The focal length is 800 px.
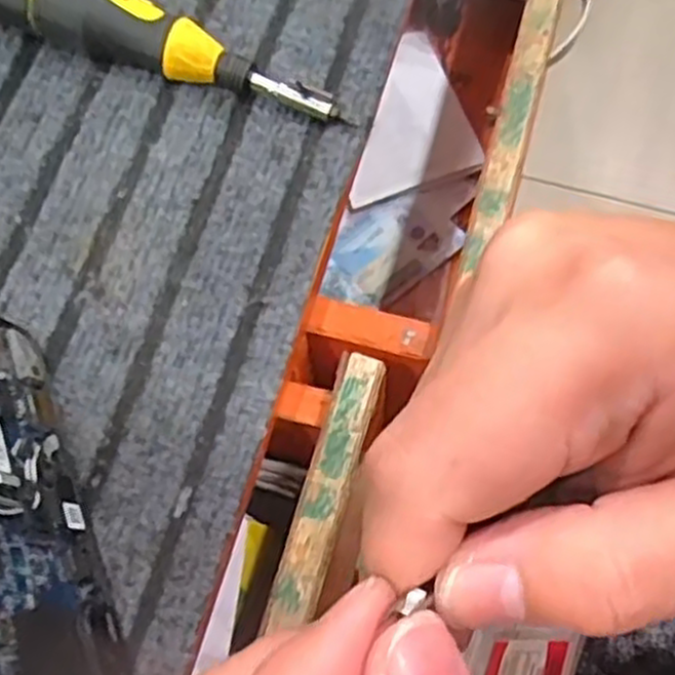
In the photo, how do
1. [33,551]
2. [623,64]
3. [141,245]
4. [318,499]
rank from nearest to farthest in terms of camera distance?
1. [33,551]
2. [318,499]
3. [141,245]
4. [623,64]

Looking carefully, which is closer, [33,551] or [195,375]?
[33,551]

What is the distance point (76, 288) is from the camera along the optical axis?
345 mm

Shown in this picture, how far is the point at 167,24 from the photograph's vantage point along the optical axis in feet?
1.228

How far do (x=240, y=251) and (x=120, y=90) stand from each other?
0.103 m

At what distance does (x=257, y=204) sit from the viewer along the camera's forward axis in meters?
0.358

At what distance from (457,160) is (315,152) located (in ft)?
0.752

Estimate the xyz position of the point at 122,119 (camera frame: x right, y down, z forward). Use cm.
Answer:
(-9.7, -9.8, 37.8)

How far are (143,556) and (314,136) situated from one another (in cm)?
19.7

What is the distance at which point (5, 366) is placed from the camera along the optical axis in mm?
305

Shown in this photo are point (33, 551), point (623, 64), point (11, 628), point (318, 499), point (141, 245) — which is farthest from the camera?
point (623, 64)

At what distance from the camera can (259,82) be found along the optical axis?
372 mm

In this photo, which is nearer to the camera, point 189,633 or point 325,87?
point 189,633

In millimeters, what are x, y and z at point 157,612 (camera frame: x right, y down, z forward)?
(-65, 101, 290)

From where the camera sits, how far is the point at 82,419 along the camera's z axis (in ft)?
1.052

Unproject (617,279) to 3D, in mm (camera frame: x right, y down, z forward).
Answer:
(48, -10, 136)

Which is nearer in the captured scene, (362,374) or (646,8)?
(362,374)

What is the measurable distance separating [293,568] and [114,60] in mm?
248

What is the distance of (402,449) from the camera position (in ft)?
0.449

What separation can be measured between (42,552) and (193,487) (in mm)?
59

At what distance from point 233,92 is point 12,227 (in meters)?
0.114

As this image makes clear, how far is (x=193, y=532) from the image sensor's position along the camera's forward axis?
0.301m

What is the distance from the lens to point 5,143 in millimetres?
374
